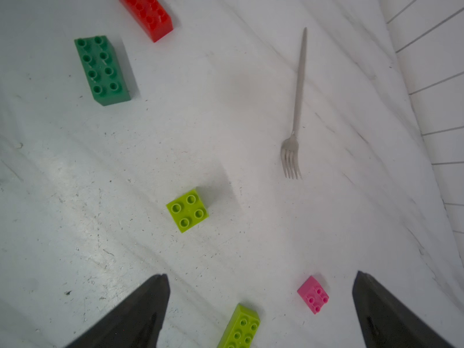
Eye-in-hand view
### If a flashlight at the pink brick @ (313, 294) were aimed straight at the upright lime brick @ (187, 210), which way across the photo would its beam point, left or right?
left

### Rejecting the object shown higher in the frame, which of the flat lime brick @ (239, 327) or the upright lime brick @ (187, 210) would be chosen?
the flat lime brick

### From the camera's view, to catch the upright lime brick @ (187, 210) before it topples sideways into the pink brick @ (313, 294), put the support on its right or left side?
right

